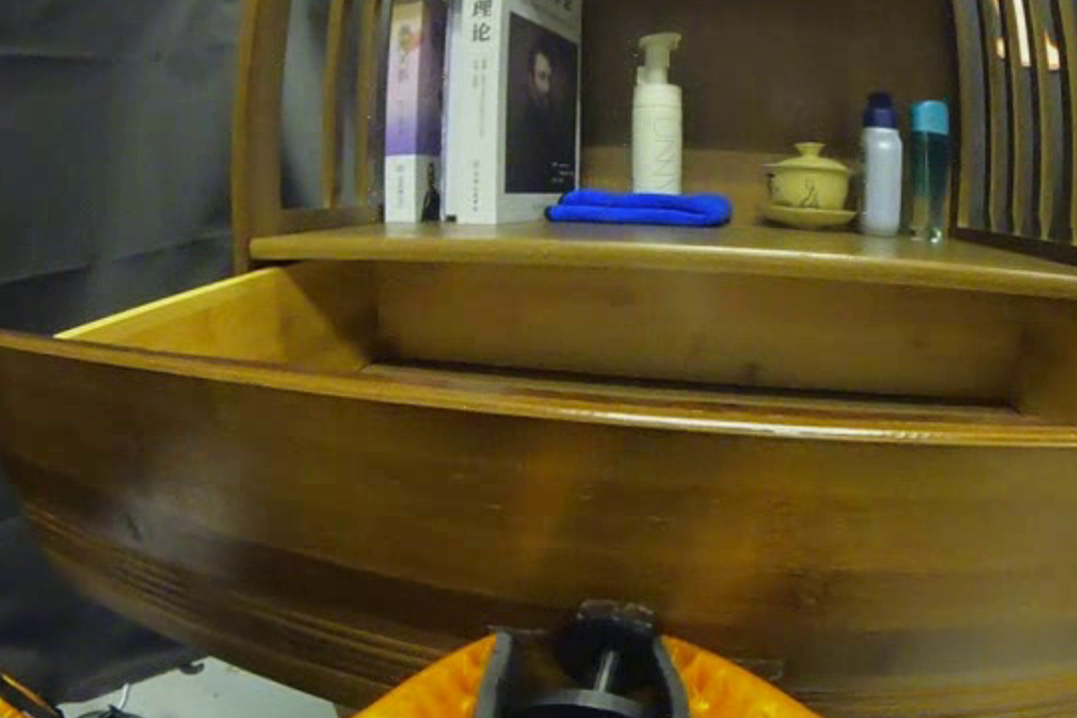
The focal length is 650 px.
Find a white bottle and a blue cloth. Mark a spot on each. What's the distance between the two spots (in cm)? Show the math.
White bottle: pixel (652, 97), depth ≈ 52.0 cm
Blue cloth: pixel (600, 207), depth ≈ 51.4 cm
Difference in the image plane ≈ 12.8 cm
Depth difference = 52.0 - 51.4 = 0.6 cm
Total distance = √(difference in the image plane² + depth difference²) = √(12.8² + 0.6²) = 12.8 cm
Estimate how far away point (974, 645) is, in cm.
13.5
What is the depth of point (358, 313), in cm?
46.8
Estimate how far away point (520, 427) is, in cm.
13.8
